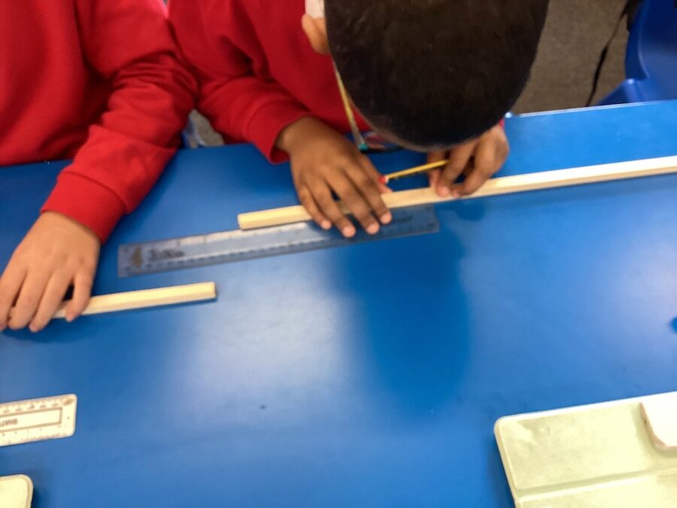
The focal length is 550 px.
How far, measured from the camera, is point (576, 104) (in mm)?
1297

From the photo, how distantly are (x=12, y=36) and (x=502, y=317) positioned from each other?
0.58 metres

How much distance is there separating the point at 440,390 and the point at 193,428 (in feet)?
0.70

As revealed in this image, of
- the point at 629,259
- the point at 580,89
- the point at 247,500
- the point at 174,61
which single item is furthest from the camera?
the point at 580,89

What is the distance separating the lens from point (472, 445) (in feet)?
1.48

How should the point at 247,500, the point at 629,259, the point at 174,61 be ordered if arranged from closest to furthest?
the point at 247,500, the point at 629,259, the point at 174,61

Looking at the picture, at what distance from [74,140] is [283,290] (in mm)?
357

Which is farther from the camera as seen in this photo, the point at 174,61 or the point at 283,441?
the point at 174,61

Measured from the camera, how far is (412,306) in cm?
52

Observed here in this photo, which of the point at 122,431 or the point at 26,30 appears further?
the point at 26,30

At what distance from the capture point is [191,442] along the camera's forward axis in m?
0.46

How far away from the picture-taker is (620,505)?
0.42m

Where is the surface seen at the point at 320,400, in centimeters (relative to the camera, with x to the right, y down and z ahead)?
(-2, 13, 47)

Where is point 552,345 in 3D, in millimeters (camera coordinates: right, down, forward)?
(195, 84, 499)

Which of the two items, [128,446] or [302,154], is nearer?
[128,446]

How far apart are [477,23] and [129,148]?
416 millimetres

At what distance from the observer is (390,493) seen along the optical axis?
0.44 meters

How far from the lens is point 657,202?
1.93ft

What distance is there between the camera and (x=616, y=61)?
4.43 ft

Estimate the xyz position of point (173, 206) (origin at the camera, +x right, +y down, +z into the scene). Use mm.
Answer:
(-180, -52, 597)

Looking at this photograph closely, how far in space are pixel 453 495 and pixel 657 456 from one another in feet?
0.54

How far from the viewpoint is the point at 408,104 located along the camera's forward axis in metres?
0.34

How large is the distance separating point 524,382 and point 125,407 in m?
0.35
